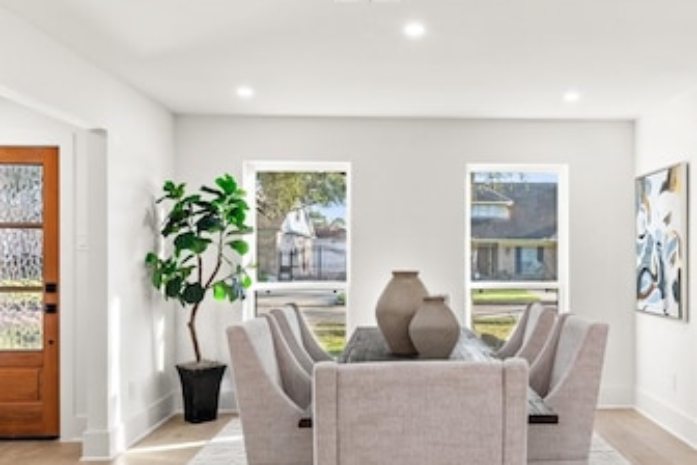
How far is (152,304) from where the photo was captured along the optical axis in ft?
18.5

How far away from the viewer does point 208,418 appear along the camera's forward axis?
569 cm

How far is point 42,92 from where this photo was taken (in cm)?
407

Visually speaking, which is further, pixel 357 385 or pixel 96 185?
pixel 96 185

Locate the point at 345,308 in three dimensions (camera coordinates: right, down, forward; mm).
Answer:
(-13, 653, 6112)

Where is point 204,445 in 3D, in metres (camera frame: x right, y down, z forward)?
(-0.97, 1.46, 4.95)

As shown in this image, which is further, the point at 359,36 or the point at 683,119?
the point at 683,119

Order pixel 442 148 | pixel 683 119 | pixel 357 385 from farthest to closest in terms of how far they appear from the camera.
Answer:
pixel 442 148
pixel 683 119
pixel 357 385

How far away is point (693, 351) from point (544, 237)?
1795 mm

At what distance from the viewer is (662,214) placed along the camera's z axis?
5.18 meters

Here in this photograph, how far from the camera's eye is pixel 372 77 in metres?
4.75

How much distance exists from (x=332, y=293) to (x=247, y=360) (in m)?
3.50

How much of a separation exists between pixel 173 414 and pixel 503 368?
4.75 meters

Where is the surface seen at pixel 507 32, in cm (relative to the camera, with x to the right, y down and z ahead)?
(84, -105, 373)

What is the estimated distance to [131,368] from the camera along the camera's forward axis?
16.9ft

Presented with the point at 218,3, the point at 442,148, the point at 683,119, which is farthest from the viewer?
the point at 442,148

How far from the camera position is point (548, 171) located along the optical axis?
6.07 metres

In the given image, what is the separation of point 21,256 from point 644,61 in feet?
14.5

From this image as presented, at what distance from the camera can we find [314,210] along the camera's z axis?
622 centimetres

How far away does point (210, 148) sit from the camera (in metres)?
6.15

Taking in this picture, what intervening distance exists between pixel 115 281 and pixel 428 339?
261cm

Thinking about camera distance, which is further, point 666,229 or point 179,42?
point 666,229

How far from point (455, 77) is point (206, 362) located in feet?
9.74
